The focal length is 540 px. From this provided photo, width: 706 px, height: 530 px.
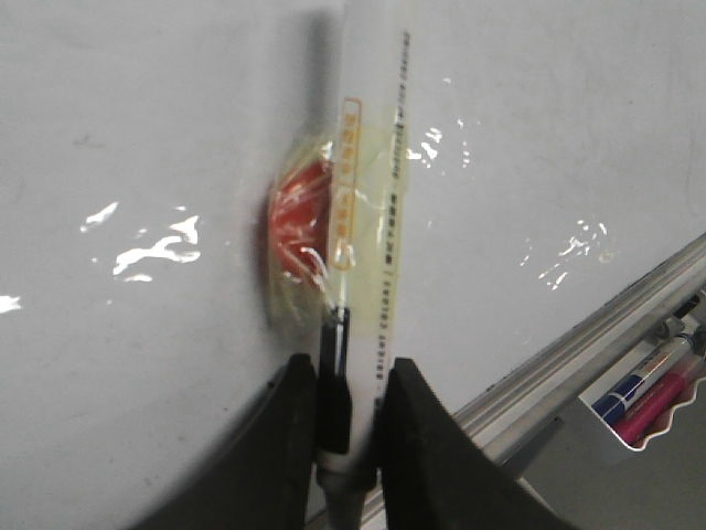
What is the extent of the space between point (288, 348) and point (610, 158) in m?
0.155

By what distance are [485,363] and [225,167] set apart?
0.336 ft

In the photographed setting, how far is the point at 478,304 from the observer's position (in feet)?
0.558

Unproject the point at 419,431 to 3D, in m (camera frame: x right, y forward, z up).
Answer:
(0.010, 0.084, -0.029)

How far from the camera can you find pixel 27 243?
9.9 cm

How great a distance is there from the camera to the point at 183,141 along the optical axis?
0.116 meters

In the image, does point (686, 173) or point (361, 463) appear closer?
point (361, 463)

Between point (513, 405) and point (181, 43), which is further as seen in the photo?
point (513, 405)

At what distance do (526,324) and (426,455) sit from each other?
0.116m

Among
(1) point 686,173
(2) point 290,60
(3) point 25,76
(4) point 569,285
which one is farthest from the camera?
(1) point 686,173

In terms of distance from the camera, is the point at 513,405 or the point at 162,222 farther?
the point at 513,405

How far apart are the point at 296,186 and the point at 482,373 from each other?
9.4 centimetres

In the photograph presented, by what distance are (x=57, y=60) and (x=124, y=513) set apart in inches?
3.47

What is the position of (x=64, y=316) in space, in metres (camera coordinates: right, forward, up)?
(-0.054, 0.103, -0.014)

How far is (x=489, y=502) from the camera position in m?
0.067

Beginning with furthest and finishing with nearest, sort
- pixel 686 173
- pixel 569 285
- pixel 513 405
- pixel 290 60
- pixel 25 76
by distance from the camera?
pixel 686 173, pixel 569 285, pixel 513 405, pixel 290 60, pixel 25 76

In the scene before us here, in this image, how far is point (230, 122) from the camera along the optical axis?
4.82 inches

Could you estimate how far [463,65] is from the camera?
0.545ft

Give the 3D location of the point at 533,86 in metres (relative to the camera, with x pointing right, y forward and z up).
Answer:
(0.061, 0.186, 0.053)

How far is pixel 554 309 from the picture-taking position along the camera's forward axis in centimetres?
19.2

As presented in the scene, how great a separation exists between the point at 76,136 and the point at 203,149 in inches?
0.97

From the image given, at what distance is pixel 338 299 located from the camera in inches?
4.04

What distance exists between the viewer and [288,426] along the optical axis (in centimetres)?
8.4
